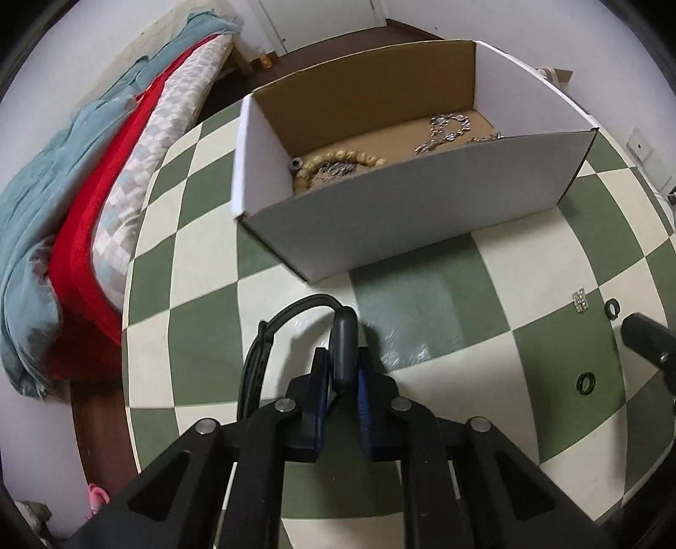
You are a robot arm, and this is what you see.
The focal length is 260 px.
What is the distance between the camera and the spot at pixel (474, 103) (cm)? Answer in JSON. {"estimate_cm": 15.9}
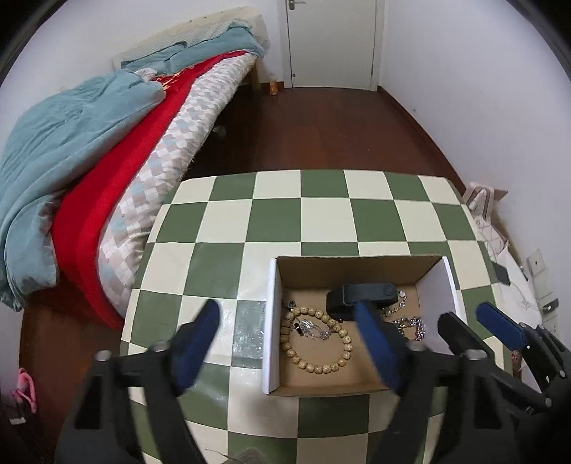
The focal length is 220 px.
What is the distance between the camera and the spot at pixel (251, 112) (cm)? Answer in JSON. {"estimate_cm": 146.3}
